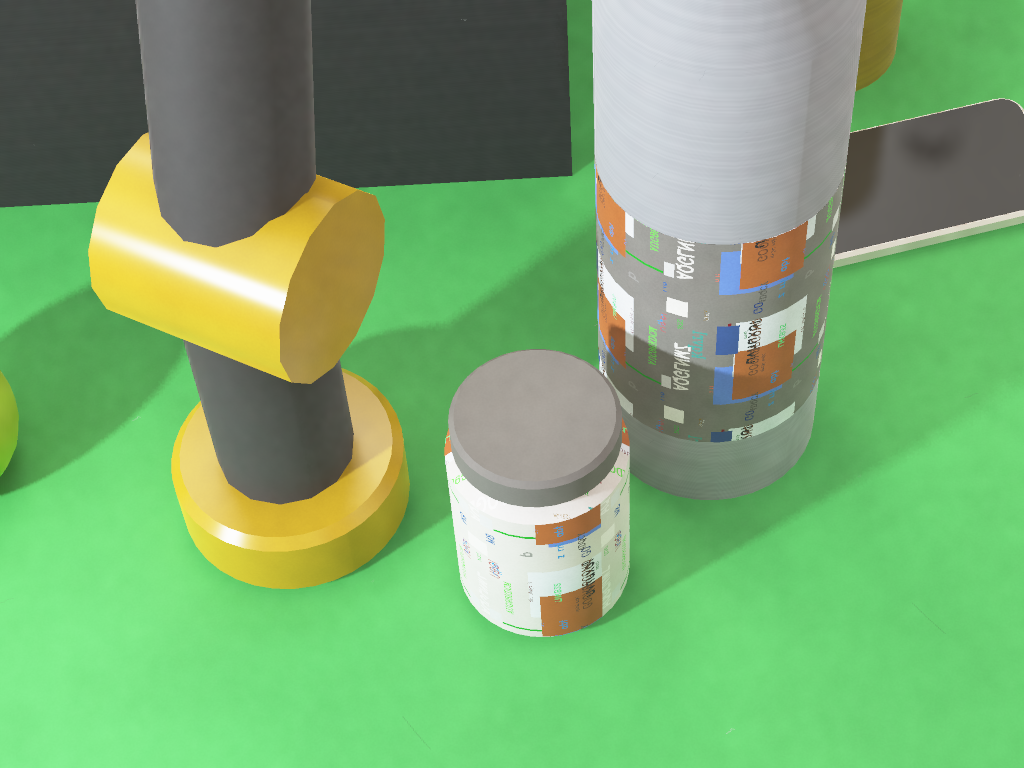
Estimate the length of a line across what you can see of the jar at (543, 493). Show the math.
Actual span ≈ 6.5 cm
Endpoints: (449, 493), (629, 493)
Span in the image = 629 - 449 = 180 px
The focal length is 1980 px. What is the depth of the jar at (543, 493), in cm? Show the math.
Distance = focal length × actual span / span in the image = 1980 × 6.5 / 180 = 71.5 cm
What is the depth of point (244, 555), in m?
0.76
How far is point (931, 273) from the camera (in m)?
0.86
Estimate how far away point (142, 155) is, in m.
0.67
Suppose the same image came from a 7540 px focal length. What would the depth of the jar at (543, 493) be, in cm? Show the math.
Distance = focal length × actual span / span in the image = 7540 × 6.5 / 180 = 272.3 cm
